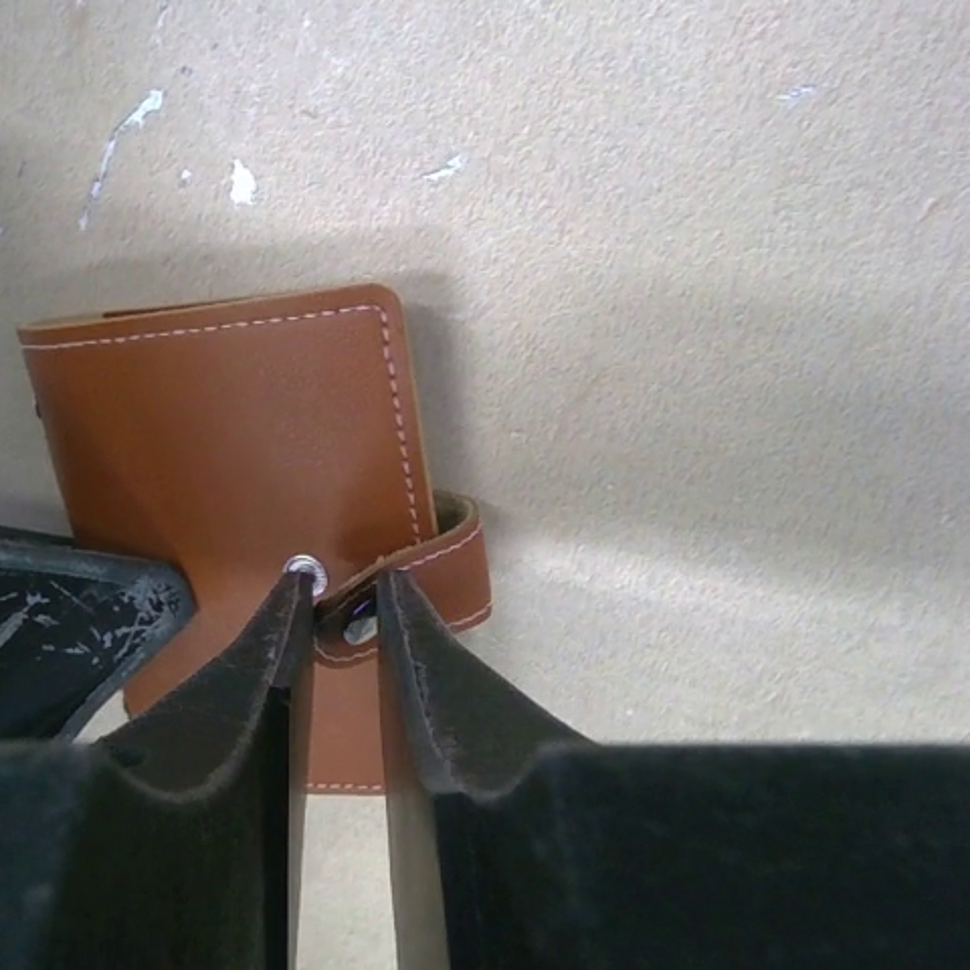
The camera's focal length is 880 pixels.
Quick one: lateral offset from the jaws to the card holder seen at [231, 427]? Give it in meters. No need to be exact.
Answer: It comes to 0.02 m to the left.
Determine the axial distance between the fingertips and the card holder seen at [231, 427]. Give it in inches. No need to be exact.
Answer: Around 1 in to go.
